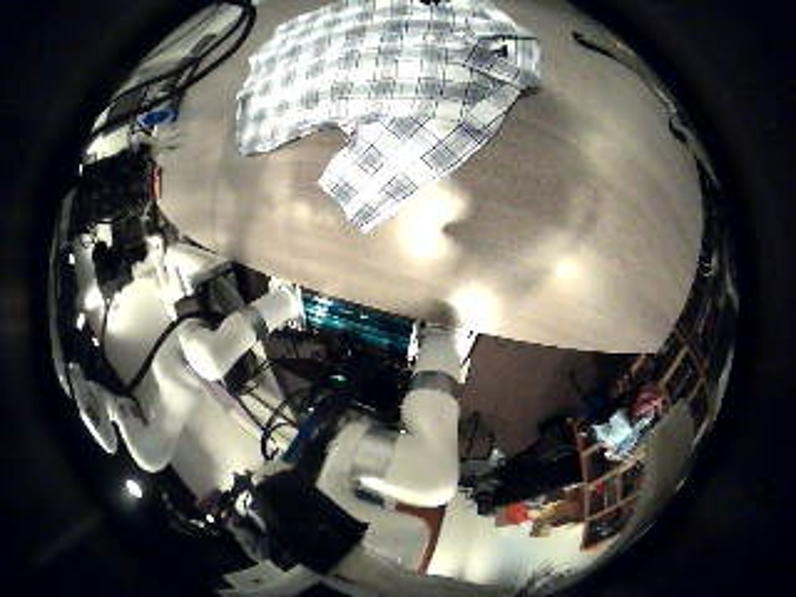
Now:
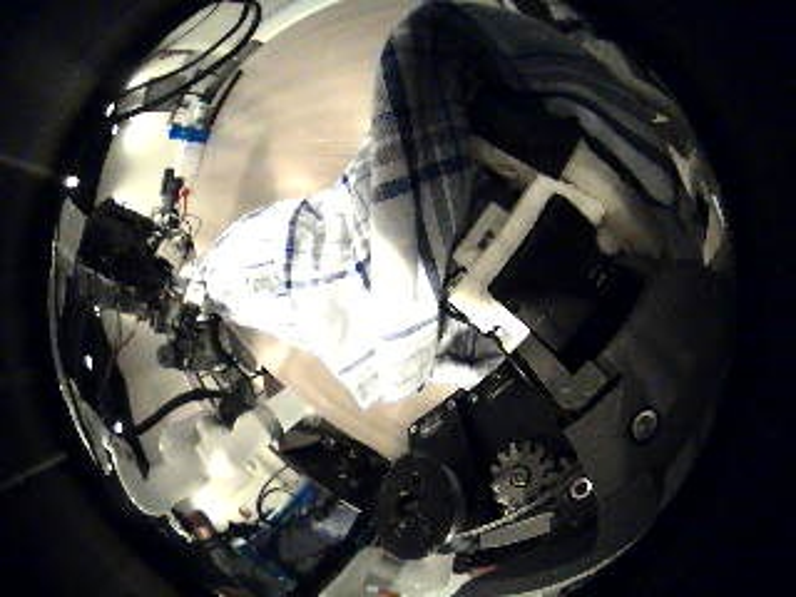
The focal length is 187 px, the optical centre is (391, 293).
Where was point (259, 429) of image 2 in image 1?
[242, 322]
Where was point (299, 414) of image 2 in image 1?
[282, 310]
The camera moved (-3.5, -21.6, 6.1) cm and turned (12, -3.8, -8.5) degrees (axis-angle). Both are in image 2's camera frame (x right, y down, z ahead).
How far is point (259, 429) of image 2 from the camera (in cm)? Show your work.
Same point in image 1: (242, 322)
Lens distortion: too large to triangulate
Depth by eye ≈ 31.0 cm
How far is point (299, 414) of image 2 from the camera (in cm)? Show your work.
Same point in image 1: (282, 310)
Lens distortion: too large to triangulate
Depth by eye ≈ 40.8 cm
